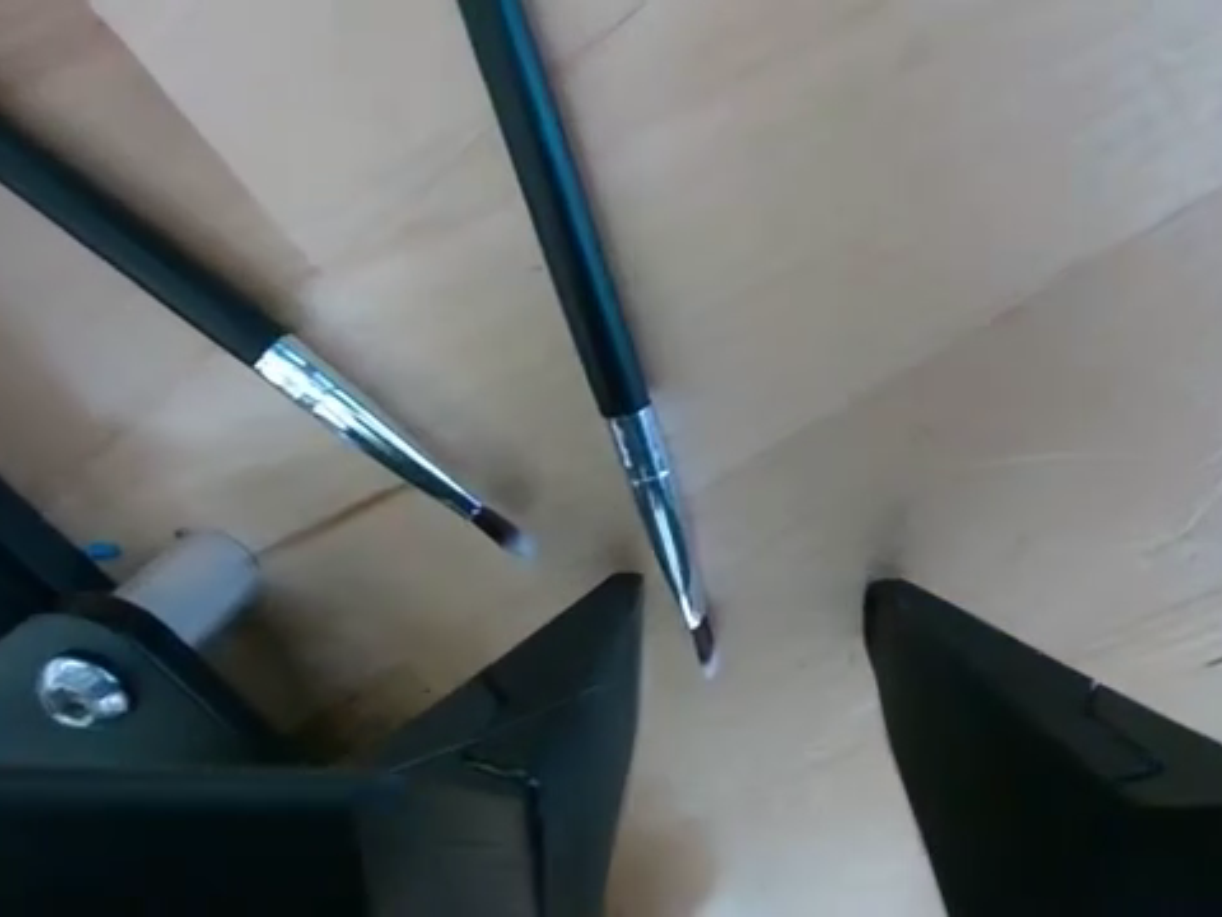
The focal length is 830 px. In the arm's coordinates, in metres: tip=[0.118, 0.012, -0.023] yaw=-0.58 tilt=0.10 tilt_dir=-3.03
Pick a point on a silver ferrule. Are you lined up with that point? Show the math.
Silver ferrule: at (637, 436)
Spot straight below the gripper: (758, 610)
Error right in the picture ≈ -0.015 m
Error up in the picture ≈ 0.026 m
Picture right, in the arm's axes = (cos(yaw), sin(yaw)) = (cos(-0.58), sin(-0.58)) = (0.836, -0.548)
Picture up, in the arm's axes = (-sin(yaw), cos(yaw)) = (0.548, 0.836)
Move = error right · picture right + error up · picture up = -0.015 · (0.836, -0.548) + 0.026 · (0.548, 0.836) = (0.002, 0.030) m
Target = tip + move = (0.118, 0.012) + (0.002, 0.030) = (0.120, 0.042) m
Length of the move = √(0.002² + 0.030²) = 0.030 m
Lined up (within 0.02 m)? 0.030 ≥ 0.02, so no
